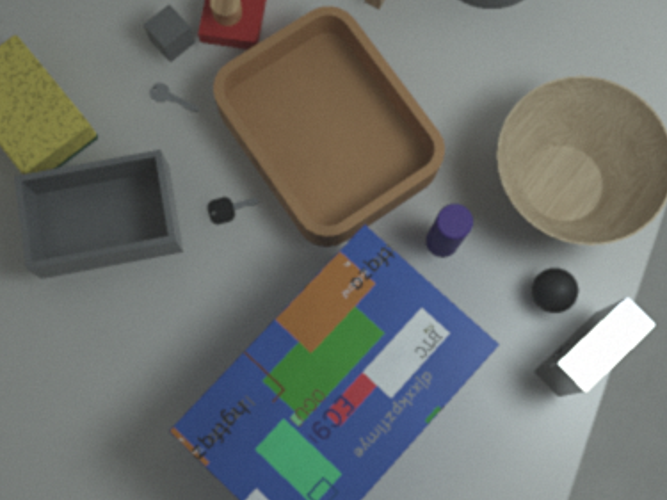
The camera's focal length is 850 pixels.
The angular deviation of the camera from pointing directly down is 13°.
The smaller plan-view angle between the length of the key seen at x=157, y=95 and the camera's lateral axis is 18°.
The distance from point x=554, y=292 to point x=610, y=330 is 2.5 inches.
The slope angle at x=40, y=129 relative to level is 0°.
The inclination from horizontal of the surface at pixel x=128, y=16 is 0°.
